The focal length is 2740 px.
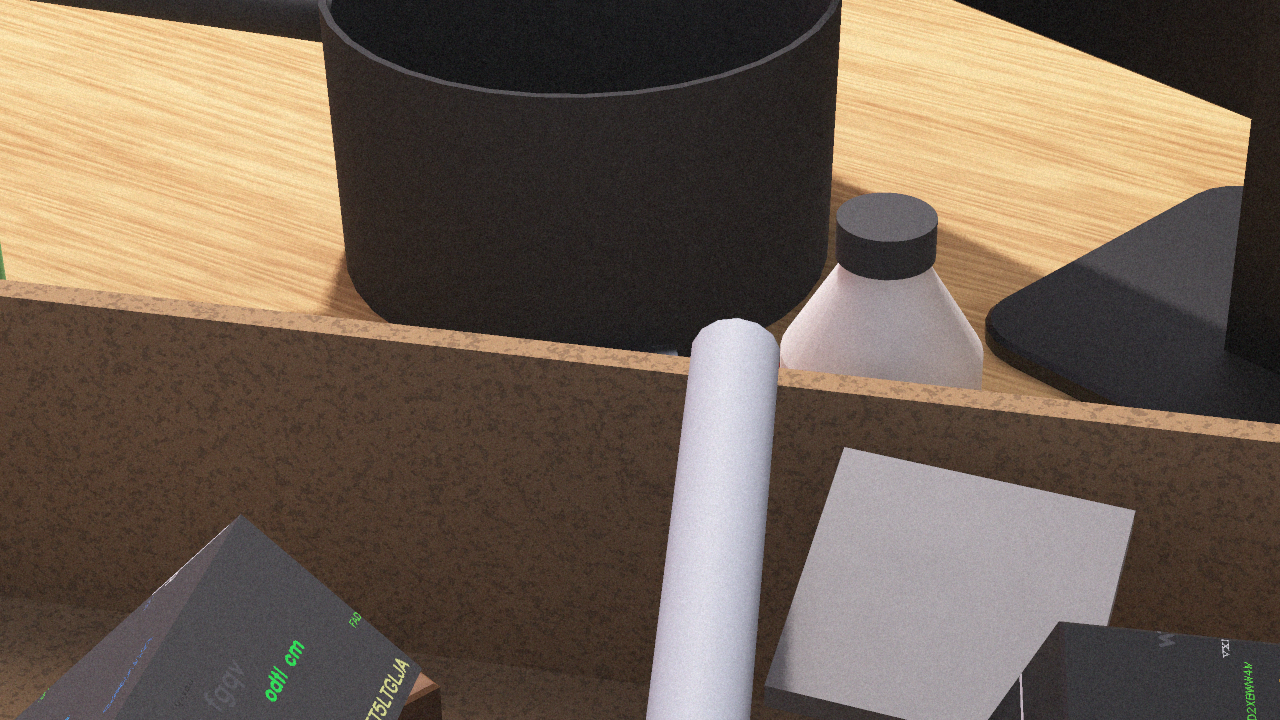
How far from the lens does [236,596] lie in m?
0.652

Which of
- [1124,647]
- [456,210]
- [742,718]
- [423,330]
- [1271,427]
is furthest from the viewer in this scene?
[456,210]

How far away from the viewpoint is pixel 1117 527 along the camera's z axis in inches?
29.19

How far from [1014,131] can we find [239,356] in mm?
463

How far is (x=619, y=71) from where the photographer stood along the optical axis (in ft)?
3.835

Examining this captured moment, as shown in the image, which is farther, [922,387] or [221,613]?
[922,387]

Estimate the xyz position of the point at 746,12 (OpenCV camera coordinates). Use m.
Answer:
(0.044, -0.143, 1.127)

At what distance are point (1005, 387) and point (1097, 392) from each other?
36 mm

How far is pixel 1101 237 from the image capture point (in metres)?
1.104

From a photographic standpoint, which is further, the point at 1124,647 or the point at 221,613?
the point at 221,613

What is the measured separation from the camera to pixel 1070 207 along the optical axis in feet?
3.693

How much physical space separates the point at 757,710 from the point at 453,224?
243 millimetres

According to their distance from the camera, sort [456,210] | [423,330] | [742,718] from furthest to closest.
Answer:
[456,210] → [423,330] → [742,718]

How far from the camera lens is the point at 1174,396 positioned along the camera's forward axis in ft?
3.233

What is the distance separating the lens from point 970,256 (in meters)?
1.093

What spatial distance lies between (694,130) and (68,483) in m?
0.258

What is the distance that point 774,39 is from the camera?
1119mm

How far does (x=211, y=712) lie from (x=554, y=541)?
0.228m

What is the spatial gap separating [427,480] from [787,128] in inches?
9.47

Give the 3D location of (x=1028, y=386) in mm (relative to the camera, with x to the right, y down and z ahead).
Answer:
(143, 10, 1011)

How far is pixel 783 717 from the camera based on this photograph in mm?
846

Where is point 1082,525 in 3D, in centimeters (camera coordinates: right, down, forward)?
(12.0, 4.5, 74.2)
